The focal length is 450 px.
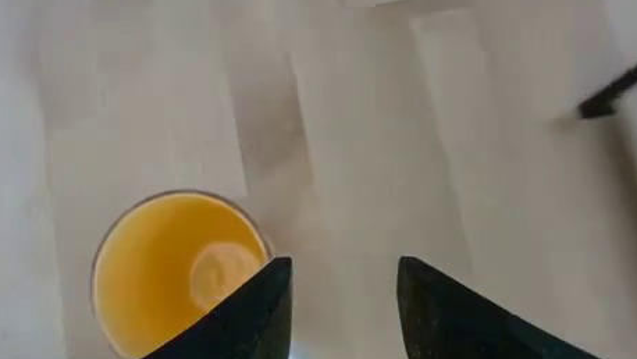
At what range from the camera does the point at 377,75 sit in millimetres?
335

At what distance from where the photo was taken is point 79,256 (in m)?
0.31

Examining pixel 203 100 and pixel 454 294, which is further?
pixel 203 100

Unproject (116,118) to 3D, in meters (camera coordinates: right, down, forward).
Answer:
(-0.151, -0.045, 0.330)

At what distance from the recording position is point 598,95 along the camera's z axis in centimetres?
30.6

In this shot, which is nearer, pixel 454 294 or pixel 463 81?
pixel 454 294

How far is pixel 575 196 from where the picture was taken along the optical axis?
31.5cm

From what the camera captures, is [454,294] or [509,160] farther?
[509,160]

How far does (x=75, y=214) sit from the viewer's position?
31.5cm

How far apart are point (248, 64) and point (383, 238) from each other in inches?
6.37

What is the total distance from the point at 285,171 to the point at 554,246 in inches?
7.50

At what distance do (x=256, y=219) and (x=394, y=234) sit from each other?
9.6 centimetres

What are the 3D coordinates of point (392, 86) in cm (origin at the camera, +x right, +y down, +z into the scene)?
(5.4, -6.7, 33.3)

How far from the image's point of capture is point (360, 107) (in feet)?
1.08

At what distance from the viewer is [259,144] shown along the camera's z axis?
0.33 m

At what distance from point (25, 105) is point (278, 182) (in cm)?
20.3

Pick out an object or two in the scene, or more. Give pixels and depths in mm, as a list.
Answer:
- orange mug (180, 274): 248 mm

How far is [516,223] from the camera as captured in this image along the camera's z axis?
0.31 metres
